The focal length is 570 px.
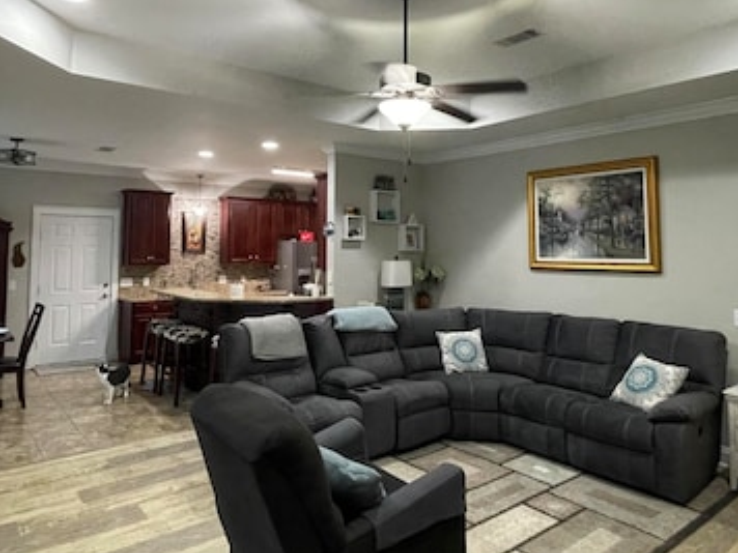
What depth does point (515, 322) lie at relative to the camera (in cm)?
525

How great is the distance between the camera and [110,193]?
25.0 ft

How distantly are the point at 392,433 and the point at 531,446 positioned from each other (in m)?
1.05

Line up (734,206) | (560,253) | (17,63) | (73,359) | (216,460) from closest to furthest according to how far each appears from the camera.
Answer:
(216,460) → (17,63) → (734,206) → (560,253) → (73,359)

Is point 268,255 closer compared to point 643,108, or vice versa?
point 643,108

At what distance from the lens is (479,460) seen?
4359mm

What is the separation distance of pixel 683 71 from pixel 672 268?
159 centimetres

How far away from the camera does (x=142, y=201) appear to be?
25.2ft

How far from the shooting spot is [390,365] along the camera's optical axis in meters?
4.99

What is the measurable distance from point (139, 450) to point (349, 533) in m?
2.90

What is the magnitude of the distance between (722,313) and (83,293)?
7181 mm

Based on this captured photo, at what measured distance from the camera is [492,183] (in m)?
5.93

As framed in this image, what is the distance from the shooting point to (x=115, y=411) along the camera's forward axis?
5.54 m

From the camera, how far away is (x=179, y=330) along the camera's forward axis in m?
5.96

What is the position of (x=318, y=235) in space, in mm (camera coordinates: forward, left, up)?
(8028, 737, 633)

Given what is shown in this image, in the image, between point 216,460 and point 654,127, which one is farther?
point 654,127

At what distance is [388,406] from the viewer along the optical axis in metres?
4.39

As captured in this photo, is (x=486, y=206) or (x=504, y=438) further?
(x=486, y=206)

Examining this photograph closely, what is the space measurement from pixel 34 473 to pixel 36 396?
2.29 metres

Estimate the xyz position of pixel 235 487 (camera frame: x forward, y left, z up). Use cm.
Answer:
(226, 52, -79)

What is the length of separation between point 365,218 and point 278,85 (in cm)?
210

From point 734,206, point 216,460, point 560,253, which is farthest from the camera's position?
point 560,253

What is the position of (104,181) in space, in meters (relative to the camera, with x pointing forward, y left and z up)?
(7.54, 3.63, 1.34)
